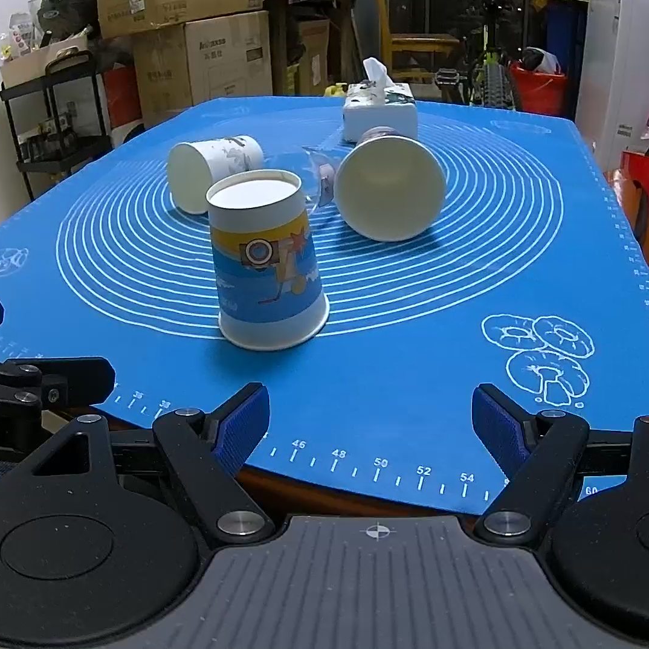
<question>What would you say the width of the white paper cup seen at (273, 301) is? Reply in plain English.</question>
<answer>Approximately 2.2 in.</answer>
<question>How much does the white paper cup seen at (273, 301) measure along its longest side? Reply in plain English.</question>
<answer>Estimated 4.0 in.</answer>
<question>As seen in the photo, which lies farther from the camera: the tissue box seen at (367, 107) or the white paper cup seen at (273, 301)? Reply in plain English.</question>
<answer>The tissue box is further away.</answer>
